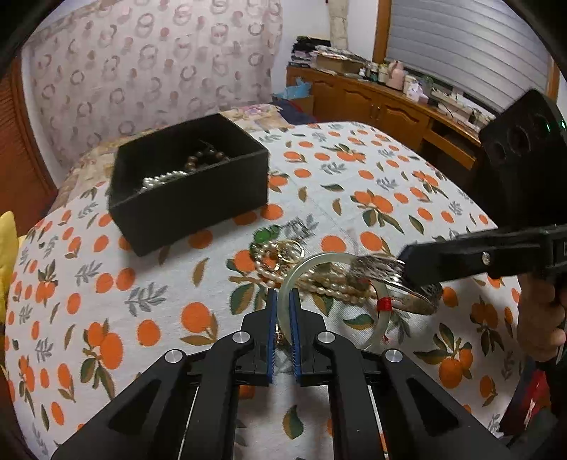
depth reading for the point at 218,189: 158 millimetres
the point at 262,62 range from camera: 1523 millimetres
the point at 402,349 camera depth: 121 millimetres
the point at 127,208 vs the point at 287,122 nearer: the point at 127,208
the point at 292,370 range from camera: 114 millimetres
